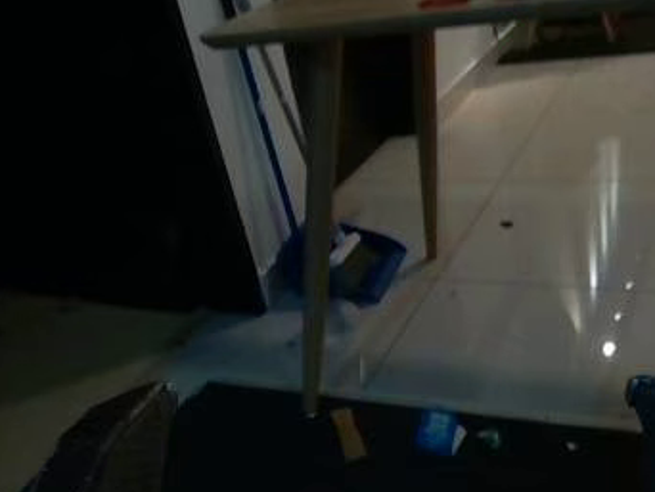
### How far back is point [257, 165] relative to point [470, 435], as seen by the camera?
0.47 meters.

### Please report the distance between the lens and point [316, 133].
1.21 meters.

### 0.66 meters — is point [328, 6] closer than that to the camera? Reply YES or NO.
NO.

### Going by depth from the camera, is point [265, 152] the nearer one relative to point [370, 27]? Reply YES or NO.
NO.

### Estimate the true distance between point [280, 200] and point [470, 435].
0.78 meters.

